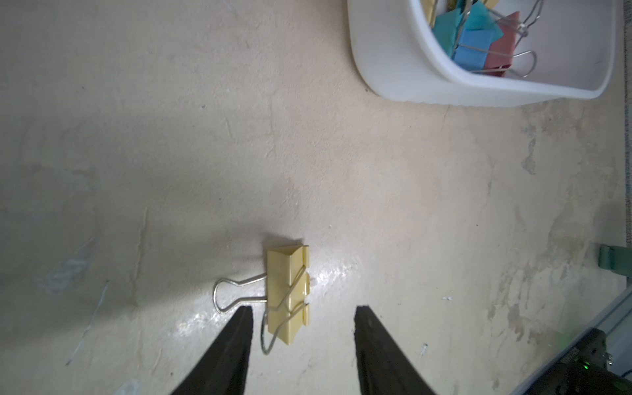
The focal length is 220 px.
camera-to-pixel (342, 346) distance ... 167mm
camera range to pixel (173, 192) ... 121mm
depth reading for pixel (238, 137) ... 133mm
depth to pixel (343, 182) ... 163mm
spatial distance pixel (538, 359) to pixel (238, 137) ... 442mm
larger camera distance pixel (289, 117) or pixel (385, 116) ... pixel (385, 116)
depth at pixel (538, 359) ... 286mm
